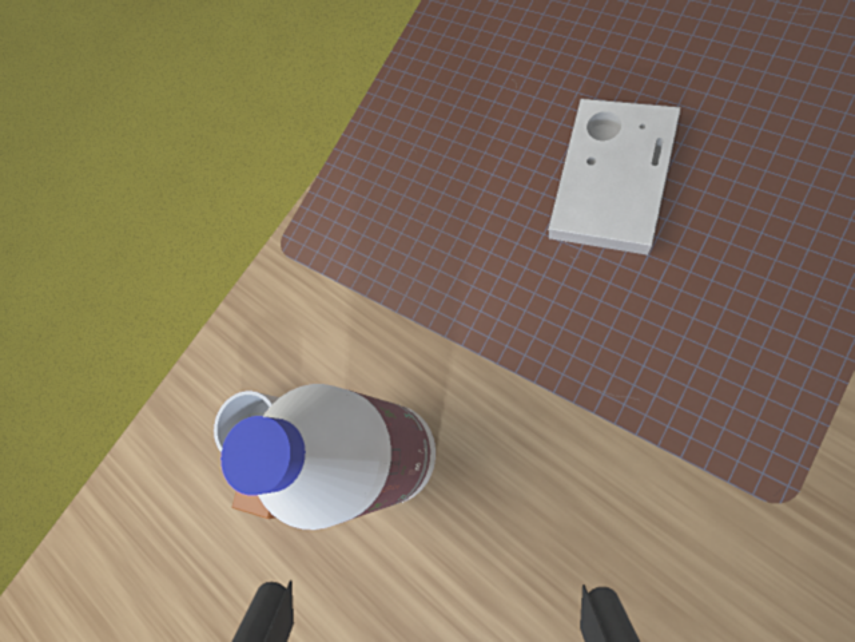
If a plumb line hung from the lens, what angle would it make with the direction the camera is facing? roughly 20°
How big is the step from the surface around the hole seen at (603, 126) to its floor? roughly 1.6 centimeters
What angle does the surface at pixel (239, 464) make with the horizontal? roughly 0°
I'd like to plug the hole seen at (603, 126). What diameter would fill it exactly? roughly 2.3 centimeters
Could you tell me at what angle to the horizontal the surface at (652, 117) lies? roughly 0°
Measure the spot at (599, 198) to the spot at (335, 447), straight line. roughly 24.1 centimeters
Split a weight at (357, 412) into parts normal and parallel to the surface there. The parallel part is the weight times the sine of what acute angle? roughly 59°
